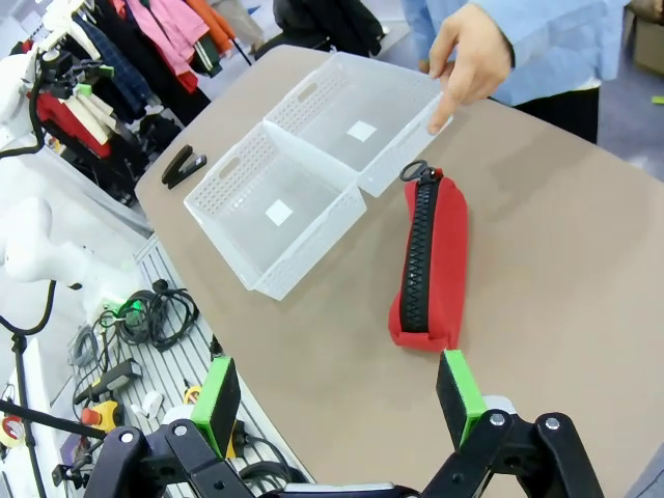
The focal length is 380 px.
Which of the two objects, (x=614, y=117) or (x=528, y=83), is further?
(x=614, y=117)

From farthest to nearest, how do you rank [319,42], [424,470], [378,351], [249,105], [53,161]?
[319,42] > [53,161] > [249,105] > [378,351] > [424,470]

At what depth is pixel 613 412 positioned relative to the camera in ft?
0.980

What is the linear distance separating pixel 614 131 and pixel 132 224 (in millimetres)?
2728

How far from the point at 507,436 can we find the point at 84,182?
244.5cm

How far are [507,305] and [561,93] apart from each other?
45.5cm

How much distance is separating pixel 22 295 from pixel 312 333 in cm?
183.2

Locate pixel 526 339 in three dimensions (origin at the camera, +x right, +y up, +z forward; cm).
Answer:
(22.0, -9.5, 38.3)

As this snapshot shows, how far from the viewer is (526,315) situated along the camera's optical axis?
0.395 metres

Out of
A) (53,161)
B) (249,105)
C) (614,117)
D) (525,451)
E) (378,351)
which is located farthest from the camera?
(53,161)

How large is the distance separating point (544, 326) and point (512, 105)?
1.404 feet

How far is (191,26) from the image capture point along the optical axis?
1532 mm

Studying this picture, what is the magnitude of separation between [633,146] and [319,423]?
5.710ft

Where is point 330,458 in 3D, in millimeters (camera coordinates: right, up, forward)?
(-3, -246, 417)

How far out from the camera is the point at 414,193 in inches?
16.93

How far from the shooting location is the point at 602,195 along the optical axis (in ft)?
1.341

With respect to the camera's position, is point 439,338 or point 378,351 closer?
point 439,338

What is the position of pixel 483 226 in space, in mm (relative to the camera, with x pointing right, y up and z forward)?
(199, 39, 470)

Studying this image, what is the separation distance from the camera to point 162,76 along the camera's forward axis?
65.85 inches

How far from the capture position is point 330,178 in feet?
1.984

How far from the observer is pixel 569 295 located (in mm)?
381

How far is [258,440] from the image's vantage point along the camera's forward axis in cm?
60.8

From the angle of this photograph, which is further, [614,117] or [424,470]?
[614,117]
